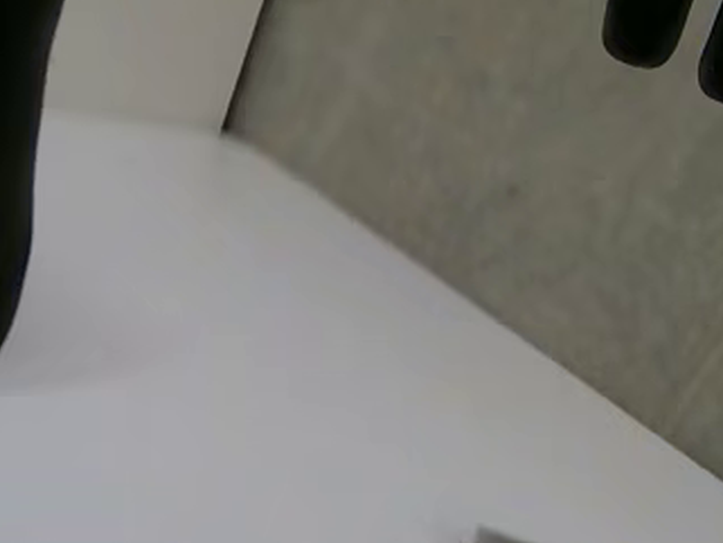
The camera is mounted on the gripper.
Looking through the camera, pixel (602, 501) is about 21 in away.
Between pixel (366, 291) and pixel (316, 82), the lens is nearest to pixel (366, 291).
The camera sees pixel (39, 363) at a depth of 18 in.
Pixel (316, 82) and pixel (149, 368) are 19 in apart.
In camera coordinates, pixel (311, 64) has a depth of 35 in.
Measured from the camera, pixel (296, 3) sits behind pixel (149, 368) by 17 in.
